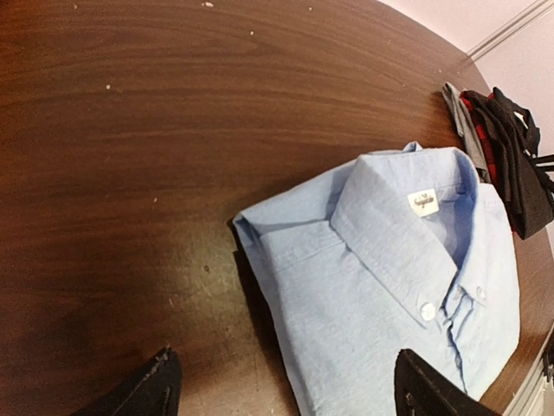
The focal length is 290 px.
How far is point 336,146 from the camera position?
0.234 metres

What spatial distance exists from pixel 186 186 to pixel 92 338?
0.102m

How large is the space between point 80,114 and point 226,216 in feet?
0.385

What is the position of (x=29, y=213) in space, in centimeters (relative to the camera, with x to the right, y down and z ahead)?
(-14.1, -0.2, 11.9)

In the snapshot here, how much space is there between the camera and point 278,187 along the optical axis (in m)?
0.197

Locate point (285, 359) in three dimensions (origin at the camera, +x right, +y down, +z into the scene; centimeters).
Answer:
(0.1, 7.8, 14.8)

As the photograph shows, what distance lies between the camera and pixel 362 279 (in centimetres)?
16.7

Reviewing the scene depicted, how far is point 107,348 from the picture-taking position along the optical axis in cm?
12.1

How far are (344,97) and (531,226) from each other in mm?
302

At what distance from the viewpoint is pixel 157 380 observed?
7.5 cm

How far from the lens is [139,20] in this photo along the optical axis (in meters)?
0.186

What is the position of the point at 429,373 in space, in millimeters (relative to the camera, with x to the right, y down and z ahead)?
(44, 47, 72)

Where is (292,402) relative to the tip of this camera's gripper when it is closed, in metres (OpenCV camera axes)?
(0.004, 0.061, 0.061)

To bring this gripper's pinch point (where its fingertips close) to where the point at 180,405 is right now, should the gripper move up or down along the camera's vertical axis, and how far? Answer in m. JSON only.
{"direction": "down", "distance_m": 0.048}

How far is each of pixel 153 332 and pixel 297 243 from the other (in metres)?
0.091

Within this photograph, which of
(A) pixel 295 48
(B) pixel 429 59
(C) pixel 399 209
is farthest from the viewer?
(B) pixel 429 59

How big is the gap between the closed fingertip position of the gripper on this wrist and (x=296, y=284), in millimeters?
57

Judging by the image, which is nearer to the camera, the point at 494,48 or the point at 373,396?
the point at 373,396

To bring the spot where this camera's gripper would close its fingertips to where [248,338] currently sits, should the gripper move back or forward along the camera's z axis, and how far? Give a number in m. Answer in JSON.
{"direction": "forward", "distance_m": 0.064}

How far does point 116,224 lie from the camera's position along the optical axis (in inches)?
5.60

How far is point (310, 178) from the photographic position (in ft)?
0.693

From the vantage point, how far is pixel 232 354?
15.0 cm

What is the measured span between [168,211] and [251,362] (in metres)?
0.099

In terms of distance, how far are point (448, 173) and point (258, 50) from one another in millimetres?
198

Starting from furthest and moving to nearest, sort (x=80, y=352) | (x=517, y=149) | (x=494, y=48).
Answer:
(x=494, y=48) > (x=517, y=149) > (x=80, y=352)

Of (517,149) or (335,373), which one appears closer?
(335,373)

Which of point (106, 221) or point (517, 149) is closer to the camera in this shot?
point (106, 221)
